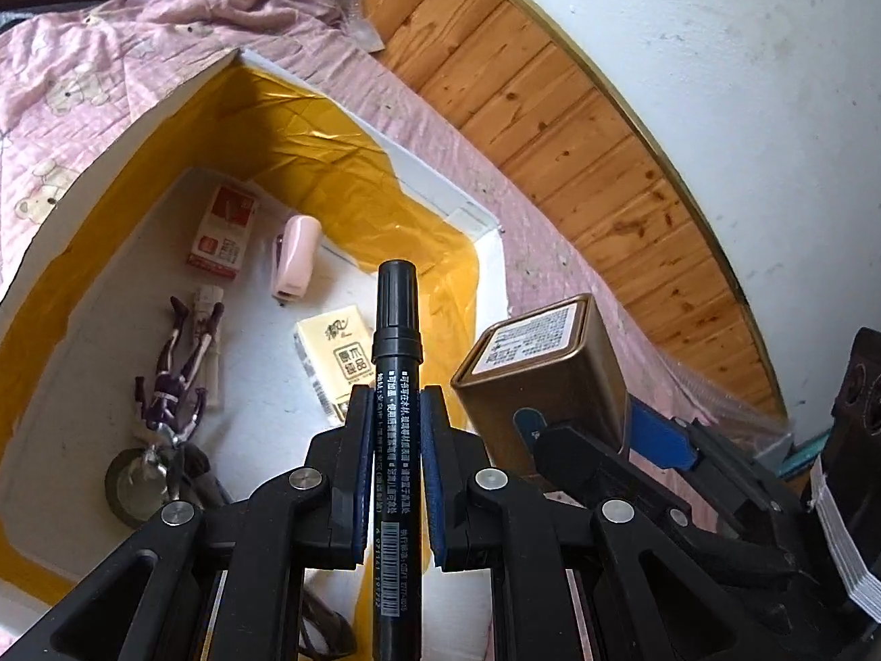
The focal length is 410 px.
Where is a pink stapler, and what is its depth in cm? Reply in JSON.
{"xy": [294, 258], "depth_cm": 28.4}
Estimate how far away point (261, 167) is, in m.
0.292
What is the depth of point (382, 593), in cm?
8.3
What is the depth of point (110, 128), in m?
0.270
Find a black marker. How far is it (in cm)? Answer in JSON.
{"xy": [393, 376], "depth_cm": 11.8}
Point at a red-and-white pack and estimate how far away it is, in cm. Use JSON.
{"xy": [223, 238], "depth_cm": 27.7}
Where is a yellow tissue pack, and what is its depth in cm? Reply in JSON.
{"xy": [331, 356], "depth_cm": 27.4}
